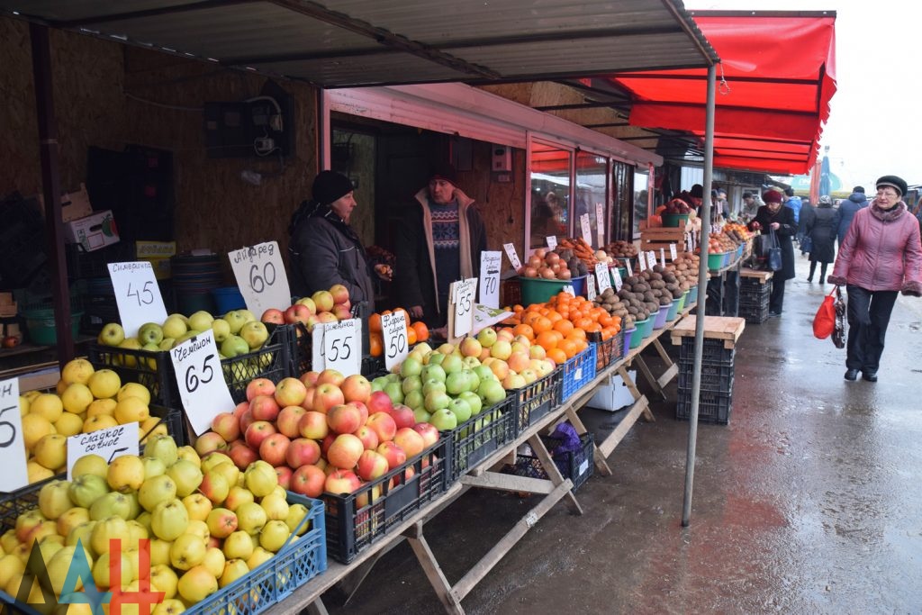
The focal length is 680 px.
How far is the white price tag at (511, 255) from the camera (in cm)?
550.4
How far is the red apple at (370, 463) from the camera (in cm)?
230.9
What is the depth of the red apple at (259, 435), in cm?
239.6
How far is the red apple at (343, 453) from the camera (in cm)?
229.5
